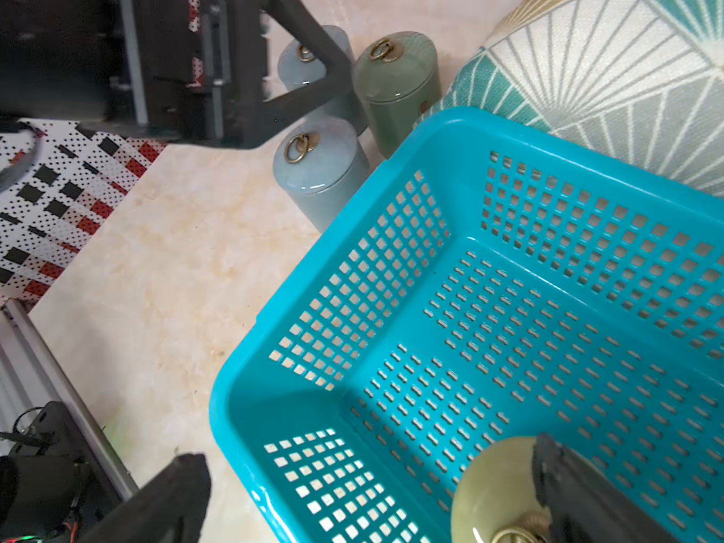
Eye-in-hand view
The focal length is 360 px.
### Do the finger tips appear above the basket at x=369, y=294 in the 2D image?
no

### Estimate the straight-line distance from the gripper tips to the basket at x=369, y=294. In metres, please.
0.190m

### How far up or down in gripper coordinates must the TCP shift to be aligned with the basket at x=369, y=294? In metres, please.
down 0.048m

